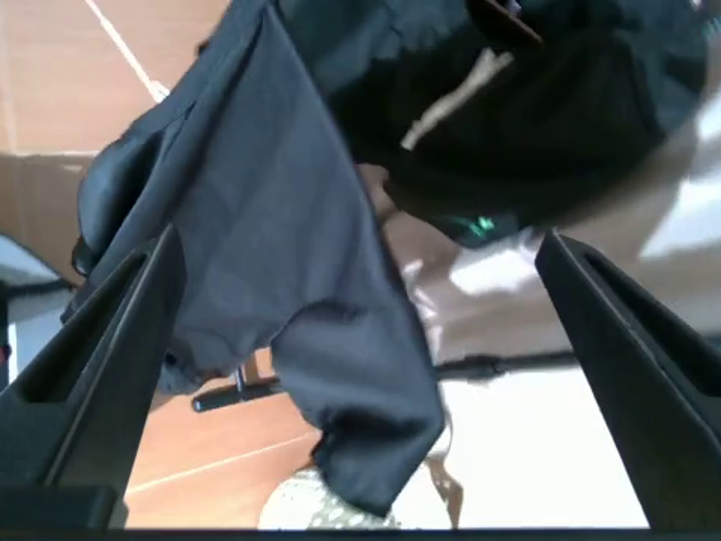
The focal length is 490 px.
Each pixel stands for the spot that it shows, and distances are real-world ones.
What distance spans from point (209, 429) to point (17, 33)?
3.591 ft

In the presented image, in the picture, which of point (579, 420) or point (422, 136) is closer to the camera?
point (422, 136)

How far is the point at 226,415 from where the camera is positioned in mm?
1173

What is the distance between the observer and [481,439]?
1009 millimetres

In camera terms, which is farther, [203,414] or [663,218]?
[203,414]

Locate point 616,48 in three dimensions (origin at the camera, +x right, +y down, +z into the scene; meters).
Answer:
(0.259, -0.226, 0.507)

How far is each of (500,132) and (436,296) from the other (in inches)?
19.32

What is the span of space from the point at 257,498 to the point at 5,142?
104.6 cm

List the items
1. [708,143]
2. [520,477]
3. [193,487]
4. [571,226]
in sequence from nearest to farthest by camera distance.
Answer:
[708,143]
[571,226]
[520,477]
[193,487]

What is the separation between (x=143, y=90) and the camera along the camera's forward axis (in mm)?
1268

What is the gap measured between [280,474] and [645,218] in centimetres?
98.7

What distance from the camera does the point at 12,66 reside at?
111.2cm

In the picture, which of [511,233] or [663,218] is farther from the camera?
[511,233]

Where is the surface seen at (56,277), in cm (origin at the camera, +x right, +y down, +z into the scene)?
(-55.5, 1.2, 83.7)

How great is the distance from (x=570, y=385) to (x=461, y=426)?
33.3 centimetres

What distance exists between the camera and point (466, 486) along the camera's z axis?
1044 millimetres

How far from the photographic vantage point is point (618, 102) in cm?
54.6

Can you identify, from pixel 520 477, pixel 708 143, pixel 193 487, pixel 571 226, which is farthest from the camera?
pixel 193 487

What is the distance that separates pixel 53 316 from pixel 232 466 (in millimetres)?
560

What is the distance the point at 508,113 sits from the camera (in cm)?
58.6

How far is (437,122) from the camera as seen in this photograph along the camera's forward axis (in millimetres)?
597

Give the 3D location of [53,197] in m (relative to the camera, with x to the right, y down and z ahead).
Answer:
(-0.735, -0.175, 1.095)

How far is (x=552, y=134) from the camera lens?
0.60m
